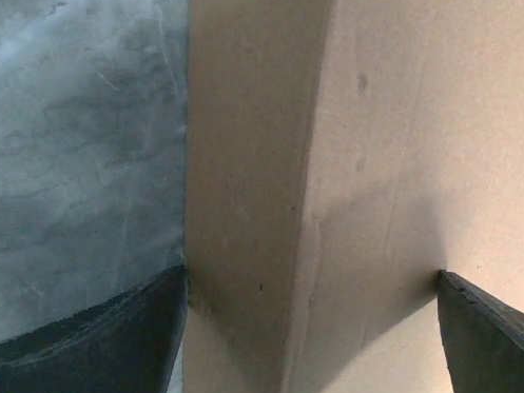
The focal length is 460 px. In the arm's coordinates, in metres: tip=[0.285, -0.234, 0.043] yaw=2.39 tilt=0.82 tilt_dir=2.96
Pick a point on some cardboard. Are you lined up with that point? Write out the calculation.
Cardboard: pixel (413, 95)
Spot straight below the gripper: (311, 278)
Offset right in the image ≈ 0.008 m
Offset up in the image ≈ 0.063 m
Image right, in the arm's axes = (cos(yaw), sin(yaw)) = (cos(2.39), sin(2.39)) = (-0.731, 0.683)
Image up, in the arm's axes = (-sin(yaw), cos(yaw)) = (-0.683, -0.731)
Move = offset right * image right + offset up * image up = 0.008 * (-0.731, 0.683) + 0.063 * (-0.683, -0.731) = (-0.049, -0.041) m
Target = tip + move = (0.285, -0.234) + (-0.049, -0.041) = (0.236, -0.275) m
Length of the move = sqrt((-0.049)^2 + (-0.041)^2) = 0.064 m
Lined up (within 0.02 m)? 0.064 >= 0.02, so no
